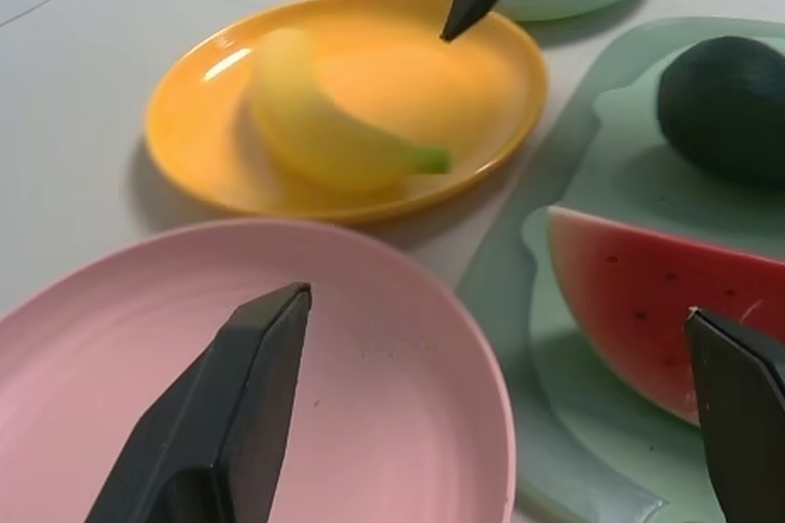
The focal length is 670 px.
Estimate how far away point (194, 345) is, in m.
0.223
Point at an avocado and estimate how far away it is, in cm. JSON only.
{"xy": [740, 108], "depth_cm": 23.8}
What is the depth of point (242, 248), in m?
0.233
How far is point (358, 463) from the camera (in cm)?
19.4
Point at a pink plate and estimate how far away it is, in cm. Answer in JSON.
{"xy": [395, 493], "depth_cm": 18.7}
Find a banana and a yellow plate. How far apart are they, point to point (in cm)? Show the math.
Banana: pixel (324, 145), depth ≈ 26.6 cm
Yellow plate: pixel (470, 95), depth ≈ 32.7 cm
Gap across the image ≈ 7.1 cm
Depth gap = 32.7 - 26.6 = 6.1 cm
Total distance = √(gap across the image² + depth gap²) = √(7.1² + 6.1²) = 9.4 cm
